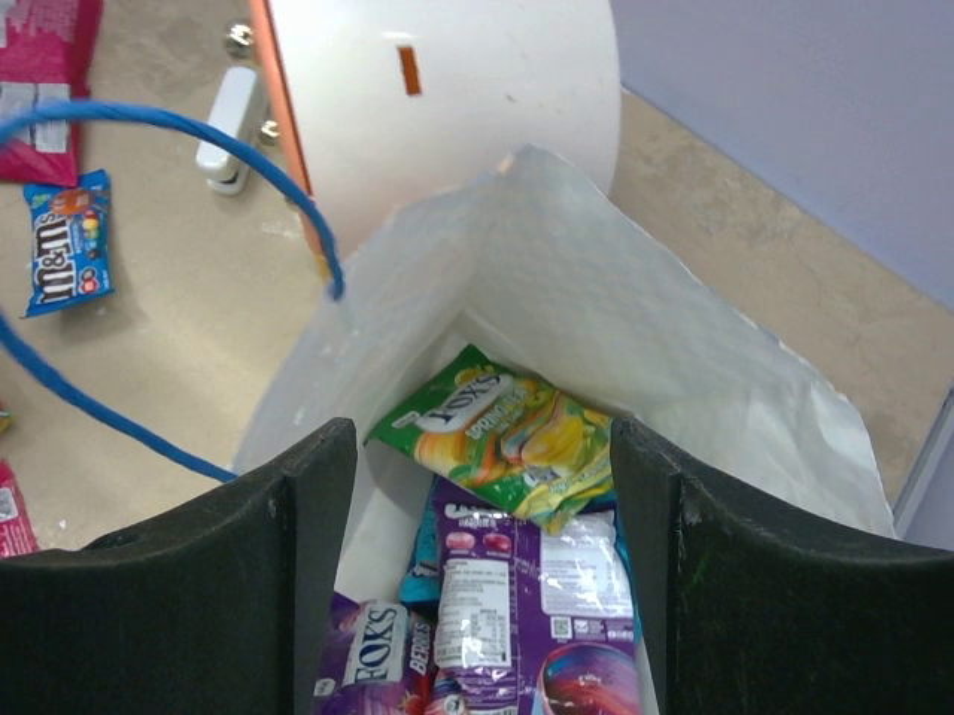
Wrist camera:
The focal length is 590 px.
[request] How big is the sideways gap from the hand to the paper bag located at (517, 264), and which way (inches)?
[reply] Right 0.7 in.
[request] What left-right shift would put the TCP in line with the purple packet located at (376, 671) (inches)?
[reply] Left 2.5 in.
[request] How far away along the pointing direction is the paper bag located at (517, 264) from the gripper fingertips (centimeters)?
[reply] 15.8 cm.
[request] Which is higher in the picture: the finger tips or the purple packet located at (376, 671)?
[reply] The finger tips.
